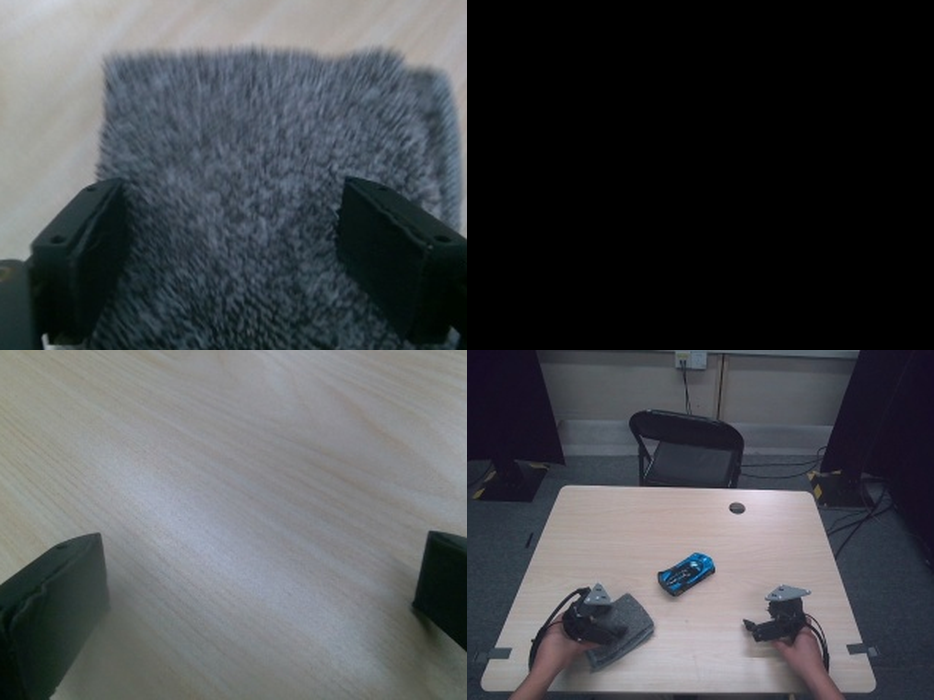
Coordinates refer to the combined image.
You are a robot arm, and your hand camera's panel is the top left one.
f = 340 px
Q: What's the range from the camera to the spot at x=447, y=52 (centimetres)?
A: 15.7
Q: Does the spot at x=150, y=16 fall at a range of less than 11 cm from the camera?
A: no
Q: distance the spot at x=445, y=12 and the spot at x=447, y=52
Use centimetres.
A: 2.3
